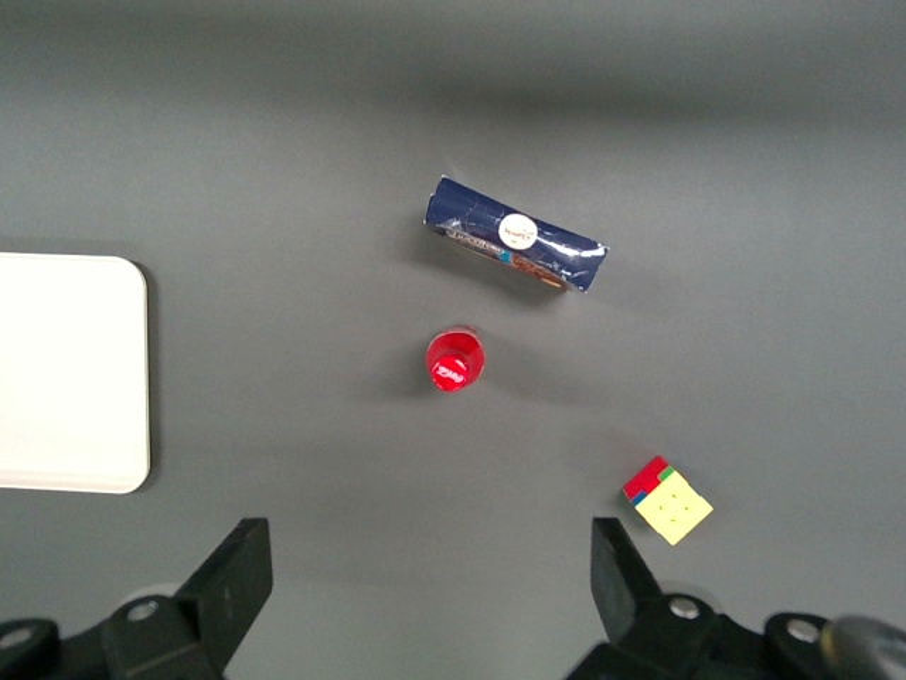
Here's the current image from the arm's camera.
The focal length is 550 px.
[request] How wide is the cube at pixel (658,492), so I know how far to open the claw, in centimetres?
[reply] roughly 7.4 cm
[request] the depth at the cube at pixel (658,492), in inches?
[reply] I'd estimate 21.3 in.
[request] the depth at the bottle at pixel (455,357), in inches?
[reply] It's 16.3 in away.
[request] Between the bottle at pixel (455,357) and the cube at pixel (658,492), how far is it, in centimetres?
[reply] I'd say 27.4 cm.
